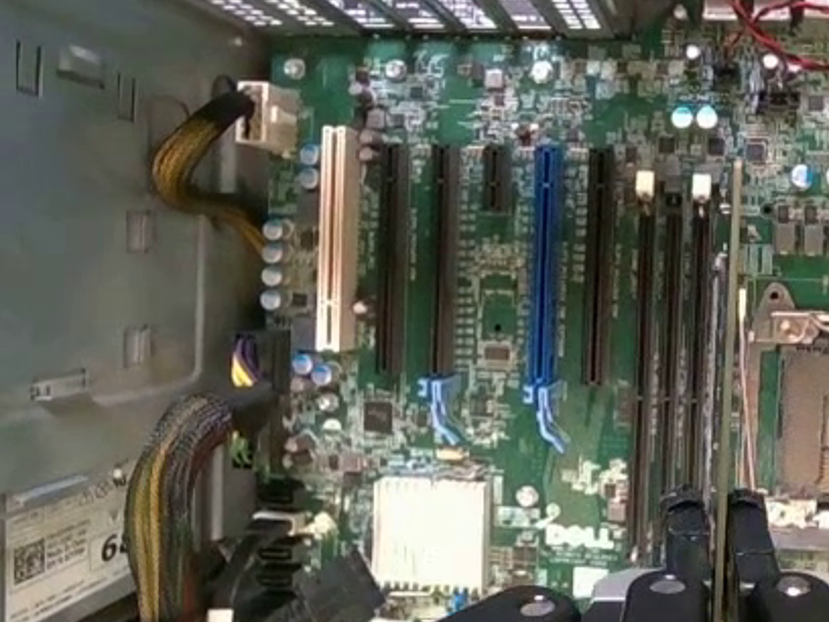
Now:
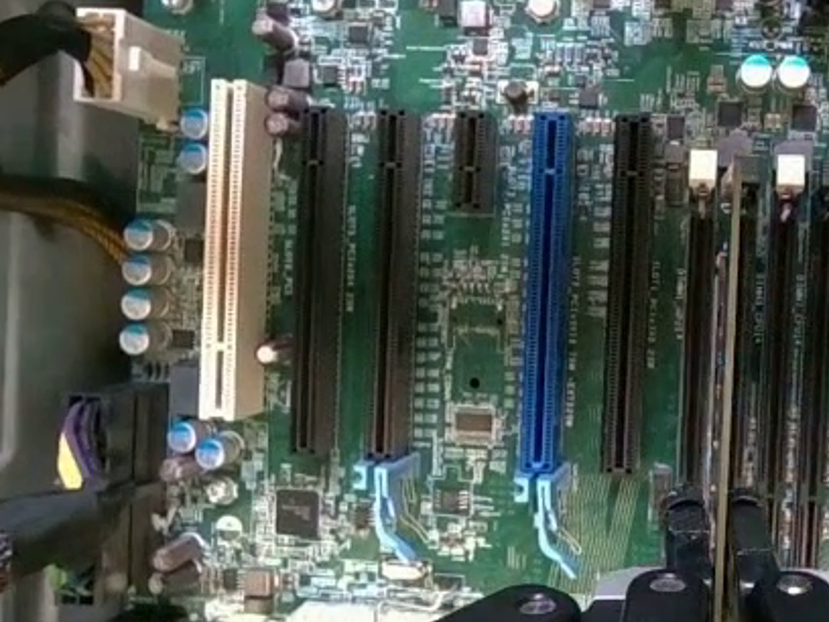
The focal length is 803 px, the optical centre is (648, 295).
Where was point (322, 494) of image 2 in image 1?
[394, 404]
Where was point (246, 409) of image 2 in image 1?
[345, 345]
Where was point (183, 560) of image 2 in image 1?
[303, 447]
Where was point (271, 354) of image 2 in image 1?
[362, 308]
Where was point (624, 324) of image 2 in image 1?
[596, 287]
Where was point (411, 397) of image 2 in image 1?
[454, 337]
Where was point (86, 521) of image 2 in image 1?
[264, 403]
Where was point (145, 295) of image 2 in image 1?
[277, 269]
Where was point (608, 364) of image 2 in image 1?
[585, 313]
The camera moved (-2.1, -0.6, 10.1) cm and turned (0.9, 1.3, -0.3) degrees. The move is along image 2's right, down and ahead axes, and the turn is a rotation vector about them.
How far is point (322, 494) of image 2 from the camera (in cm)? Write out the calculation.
In image 1: (394, 404)
Lens distortion: small
Corrected for the turn = (394, 404) rotated by (-0.9, -1.3, 0.3) degrees = (373, 416)
Shift in y = 416 − 494 = -78 px
Pixels from centre = 416 − 295 = 121 px
Depth = (focal length × move down − pixels from centre × move ahead) / shift = (803 × (-0.6) − 121 × 10.1) / (-78) = (-481.8 − 1222.1) / (-78) = -1703.9 / (-78) = 21.8 cm
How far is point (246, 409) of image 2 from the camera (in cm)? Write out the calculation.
In image 1: (345, 345)
Lens distortion: small
Corrected for the turn = (345, 345) rotated by (-0.9, -1.3, 0.3) degrees = (323, 357)
Shift in x = 323 − 246 = 77 px
Pixels from centre = 323 − 648 = -325 px
Depth = (focal length × move right − pixels from centre × move ahead) / shift = (803 × (-2.1) − (-325) × 10.1) / 77 = (-1686.3 − (-3282.5)) / 77 = 1596.2 / 77 = 20.7 cm
